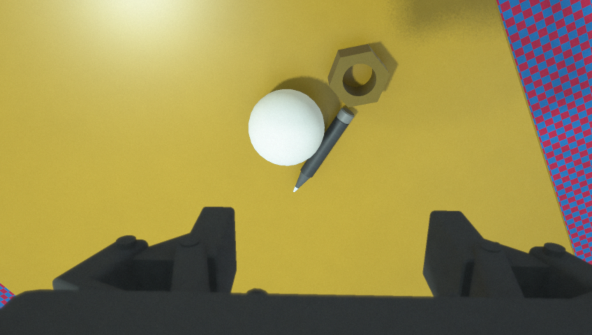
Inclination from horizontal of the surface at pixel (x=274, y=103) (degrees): 65°
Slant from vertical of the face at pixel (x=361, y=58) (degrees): 90°
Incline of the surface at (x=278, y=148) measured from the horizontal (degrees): 11°
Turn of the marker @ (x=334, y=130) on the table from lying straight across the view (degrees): 60°
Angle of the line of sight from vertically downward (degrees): 30°
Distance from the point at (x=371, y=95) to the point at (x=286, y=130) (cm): 7cm
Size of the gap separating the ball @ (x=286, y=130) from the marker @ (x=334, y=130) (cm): 1cm
